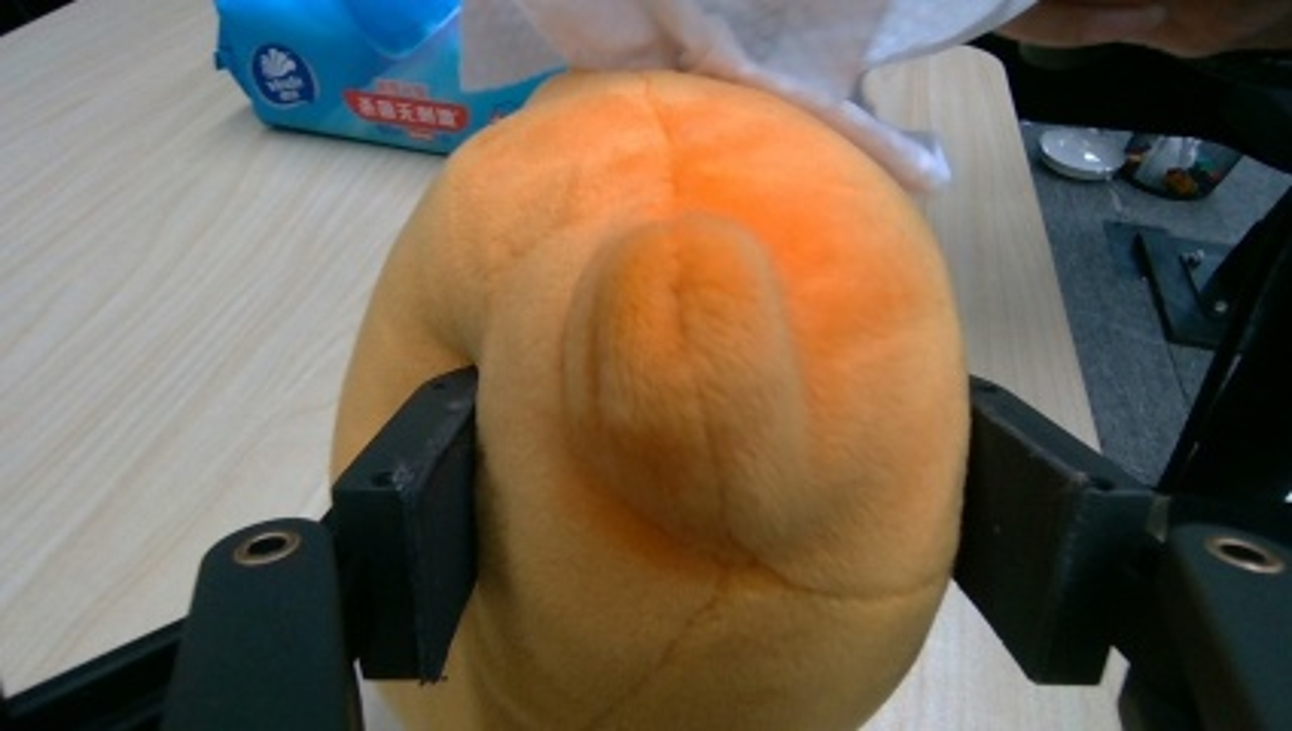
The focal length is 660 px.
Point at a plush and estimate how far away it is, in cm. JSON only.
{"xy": [665, 254], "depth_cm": 6.8}
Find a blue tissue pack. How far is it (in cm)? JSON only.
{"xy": [342, 65], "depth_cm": 28.5}
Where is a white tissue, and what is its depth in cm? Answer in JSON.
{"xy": [790, 47], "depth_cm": 9.2}
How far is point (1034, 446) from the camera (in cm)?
7.6
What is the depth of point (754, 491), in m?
0.067
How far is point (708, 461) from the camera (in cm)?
6.6
